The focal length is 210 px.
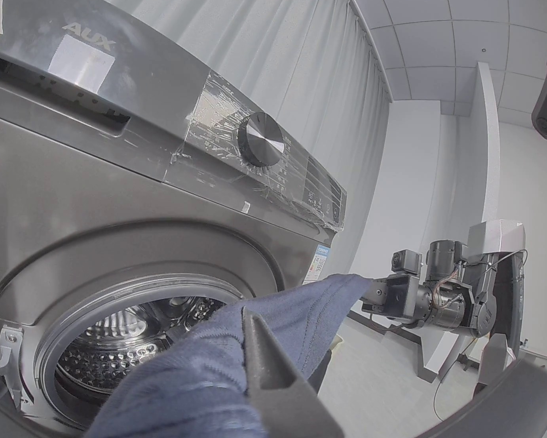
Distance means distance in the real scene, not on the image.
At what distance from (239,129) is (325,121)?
1374 millimetres

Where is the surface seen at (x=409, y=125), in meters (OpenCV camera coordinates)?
(1.895, -1.199, 2.418)

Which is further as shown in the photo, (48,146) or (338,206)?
(338,206)

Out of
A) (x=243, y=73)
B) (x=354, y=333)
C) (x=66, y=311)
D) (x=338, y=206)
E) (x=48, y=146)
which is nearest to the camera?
(x=48, y=146)

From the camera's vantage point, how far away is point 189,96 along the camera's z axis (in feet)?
0.482

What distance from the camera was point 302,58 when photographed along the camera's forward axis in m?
1.039

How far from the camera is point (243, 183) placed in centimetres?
21.4

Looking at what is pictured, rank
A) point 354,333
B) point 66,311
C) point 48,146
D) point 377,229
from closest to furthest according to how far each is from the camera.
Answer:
point 48,146, point 66,311, point 354,333, point 377,229

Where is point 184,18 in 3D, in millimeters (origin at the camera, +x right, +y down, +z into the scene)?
(-297, -752, 509)

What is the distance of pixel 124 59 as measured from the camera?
0.322 ft

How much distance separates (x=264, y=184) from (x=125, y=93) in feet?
0.534

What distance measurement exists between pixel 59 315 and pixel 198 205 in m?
0.171

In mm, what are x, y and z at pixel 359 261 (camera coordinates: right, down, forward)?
(1055, 522, 2449)

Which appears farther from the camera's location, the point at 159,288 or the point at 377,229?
the point at 377,229

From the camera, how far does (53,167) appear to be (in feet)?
0.288

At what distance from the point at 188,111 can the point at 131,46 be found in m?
0.072

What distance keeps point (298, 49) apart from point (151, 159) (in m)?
1.318

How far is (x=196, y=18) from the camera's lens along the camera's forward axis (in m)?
0.545

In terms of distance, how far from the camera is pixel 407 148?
2.399 m

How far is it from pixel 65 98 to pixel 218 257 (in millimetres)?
213

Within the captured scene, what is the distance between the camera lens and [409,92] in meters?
2.319

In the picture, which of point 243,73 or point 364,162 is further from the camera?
point 364,162

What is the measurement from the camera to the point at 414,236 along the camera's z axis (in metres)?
2.184
